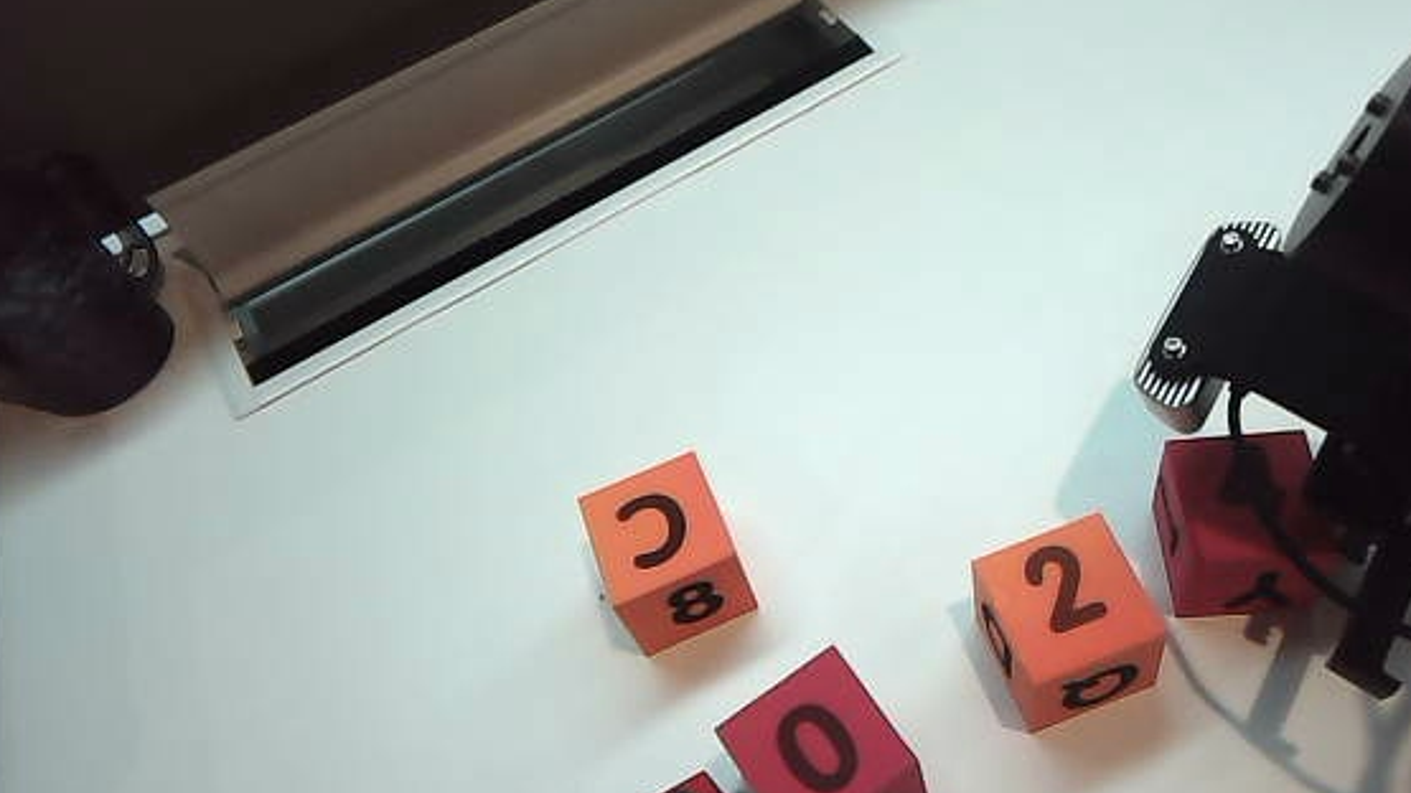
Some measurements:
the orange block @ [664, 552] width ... 1.9 inches
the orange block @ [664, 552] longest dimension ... 2.7 inches
